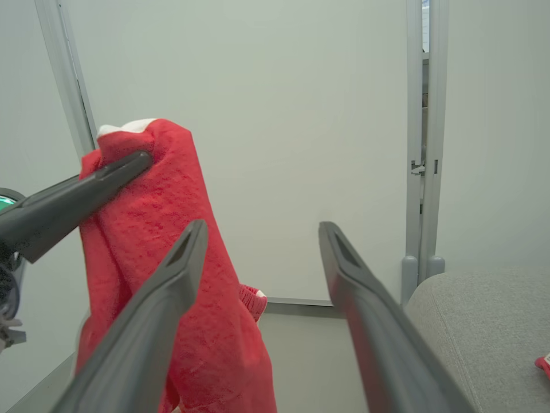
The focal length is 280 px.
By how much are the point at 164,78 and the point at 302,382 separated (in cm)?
91.4

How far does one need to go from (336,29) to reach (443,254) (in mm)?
637

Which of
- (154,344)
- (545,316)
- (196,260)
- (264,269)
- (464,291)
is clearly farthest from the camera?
(264,269)

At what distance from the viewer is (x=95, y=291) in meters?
0.143

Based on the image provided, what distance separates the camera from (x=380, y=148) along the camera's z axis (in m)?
0.742

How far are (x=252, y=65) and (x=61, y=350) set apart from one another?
3.107 feet

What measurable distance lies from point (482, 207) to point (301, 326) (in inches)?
23.57

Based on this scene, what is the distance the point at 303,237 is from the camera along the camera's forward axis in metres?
0.854

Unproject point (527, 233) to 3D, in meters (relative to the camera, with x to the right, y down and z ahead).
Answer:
(0.617, 0.067, 0.718)

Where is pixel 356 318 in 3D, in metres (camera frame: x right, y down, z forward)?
(0.022, 0.030, 0.078)

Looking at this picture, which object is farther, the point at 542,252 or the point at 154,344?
the point at 542,252

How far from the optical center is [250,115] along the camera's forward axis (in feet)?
2.579

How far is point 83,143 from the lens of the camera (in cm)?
86.9

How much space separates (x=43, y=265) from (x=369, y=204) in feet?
2.924

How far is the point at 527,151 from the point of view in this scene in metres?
0.671

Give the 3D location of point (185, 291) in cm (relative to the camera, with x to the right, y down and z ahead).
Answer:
(-2.7, 2.5, 8.2)

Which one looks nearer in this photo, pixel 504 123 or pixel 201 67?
pixel 504 123

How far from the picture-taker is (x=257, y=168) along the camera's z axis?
0.825m

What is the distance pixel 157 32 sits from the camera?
2.520ft

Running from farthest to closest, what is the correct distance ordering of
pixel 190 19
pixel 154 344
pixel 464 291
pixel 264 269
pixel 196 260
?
pixel 264 269 > pixel 190 19 > pixel 464 291 > pixel 196 260 > pixel 154 344

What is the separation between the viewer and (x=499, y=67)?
2.103 ft

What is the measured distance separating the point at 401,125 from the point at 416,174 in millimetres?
128

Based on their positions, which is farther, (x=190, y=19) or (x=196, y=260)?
(x=190, y=19)
